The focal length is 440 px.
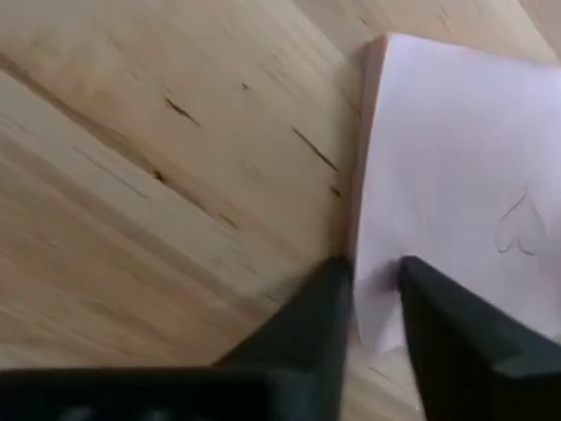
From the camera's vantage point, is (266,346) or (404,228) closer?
(266,346)

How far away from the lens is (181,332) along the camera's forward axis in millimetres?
97

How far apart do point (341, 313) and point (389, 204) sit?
2.9 centimetres

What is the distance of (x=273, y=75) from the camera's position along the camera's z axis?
0.087 m

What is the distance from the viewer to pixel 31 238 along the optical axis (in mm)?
85

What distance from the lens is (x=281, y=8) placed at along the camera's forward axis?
0.279 feet

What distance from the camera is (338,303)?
0.263 feet

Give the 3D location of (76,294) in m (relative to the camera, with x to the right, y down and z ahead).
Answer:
(-0.038, 0.016, 0.089)

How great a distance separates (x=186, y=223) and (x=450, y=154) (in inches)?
2.35

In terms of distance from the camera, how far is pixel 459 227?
0.101m

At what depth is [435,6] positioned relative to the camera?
0.300ft

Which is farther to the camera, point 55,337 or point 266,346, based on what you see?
point 55,337

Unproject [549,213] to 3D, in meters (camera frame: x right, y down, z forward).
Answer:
(0.070, 0.001, 0.106)

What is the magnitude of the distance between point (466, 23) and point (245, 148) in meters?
0.060

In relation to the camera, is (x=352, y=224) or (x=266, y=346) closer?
(x=266, y=346)

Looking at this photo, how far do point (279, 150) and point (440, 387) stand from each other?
0.178ft

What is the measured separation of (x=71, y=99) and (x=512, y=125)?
0.094 metres

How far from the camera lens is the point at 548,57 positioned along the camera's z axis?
0.105 metres

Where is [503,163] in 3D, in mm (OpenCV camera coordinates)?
(54, -11, 100)

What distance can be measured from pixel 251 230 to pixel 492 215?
0.191 feet

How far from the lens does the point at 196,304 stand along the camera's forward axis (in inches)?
3.79
